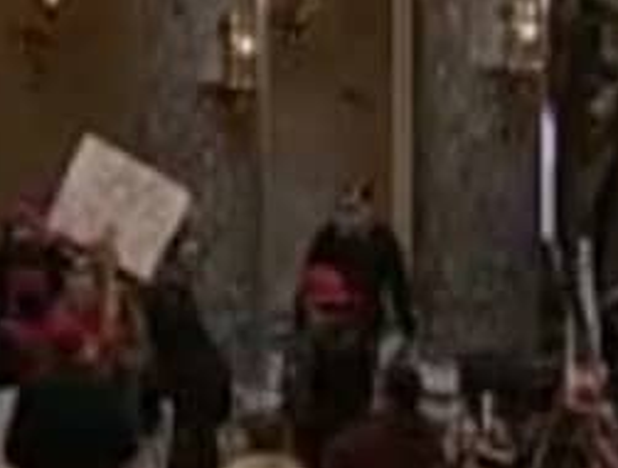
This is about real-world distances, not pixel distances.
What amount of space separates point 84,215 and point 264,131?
2.47 metres

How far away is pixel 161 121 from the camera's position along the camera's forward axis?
1721cm

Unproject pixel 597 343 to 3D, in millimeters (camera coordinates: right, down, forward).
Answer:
(1467, 559, 16717)

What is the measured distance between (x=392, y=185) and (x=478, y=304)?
3608 mm

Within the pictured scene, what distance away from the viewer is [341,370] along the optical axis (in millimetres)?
13546

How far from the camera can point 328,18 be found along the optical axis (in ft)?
69.5

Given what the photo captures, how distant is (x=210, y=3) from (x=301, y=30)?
153 inches

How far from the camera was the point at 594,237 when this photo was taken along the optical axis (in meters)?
17.7

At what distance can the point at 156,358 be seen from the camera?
44.1 feet

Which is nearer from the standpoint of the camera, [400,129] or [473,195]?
[473,195]

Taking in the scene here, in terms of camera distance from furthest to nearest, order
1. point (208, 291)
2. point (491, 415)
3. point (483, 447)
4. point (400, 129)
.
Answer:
1. point (400, 129)
2. point (208, 291)
3. point (491, 415)
4. point (483, 447)

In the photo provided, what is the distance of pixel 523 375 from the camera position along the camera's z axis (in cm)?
1569

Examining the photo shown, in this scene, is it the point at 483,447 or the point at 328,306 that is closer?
the point at 483,447

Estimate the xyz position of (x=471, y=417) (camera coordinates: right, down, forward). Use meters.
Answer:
(0.72, 0.81, 14.46)

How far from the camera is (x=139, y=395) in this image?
13.7 meters

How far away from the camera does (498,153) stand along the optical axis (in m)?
17.8

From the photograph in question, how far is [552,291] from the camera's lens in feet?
60.4

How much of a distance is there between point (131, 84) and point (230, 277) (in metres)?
3.78

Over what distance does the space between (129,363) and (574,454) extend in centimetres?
228

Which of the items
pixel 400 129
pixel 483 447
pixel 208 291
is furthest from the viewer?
pixel 400 129

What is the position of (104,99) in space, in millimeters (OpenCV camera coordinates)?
(-1357, -891, 21752)

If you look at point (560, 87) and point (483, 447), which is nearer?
point (483, 447)

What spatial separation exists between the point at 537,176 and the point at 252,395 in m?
1.99
